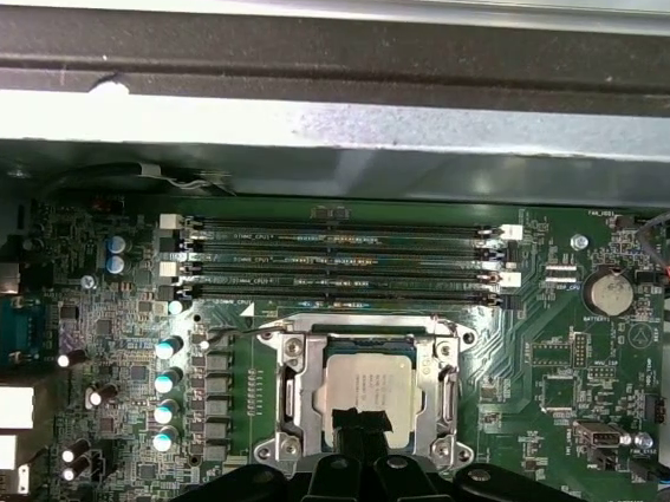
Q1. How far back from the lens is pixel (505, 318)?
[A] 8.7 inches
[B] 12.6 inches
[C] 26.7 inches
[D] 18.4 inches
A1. A

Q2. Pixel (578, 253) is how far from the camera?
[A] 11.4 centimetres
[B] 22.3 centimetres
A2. B

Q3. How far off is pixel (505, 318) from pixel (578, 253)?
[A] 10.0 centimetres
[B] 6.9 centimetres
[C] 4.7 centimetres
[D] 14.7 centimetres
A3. C

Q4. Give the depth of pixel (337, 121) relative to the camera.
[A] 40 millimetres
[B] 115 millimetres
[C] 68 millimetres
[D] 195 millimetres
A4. C

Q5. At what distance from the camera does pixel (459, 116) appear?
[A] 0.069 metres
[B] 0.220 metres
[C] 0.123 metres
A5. A

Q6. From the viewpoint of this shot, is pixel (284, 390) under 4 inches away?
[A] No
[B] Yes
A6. A

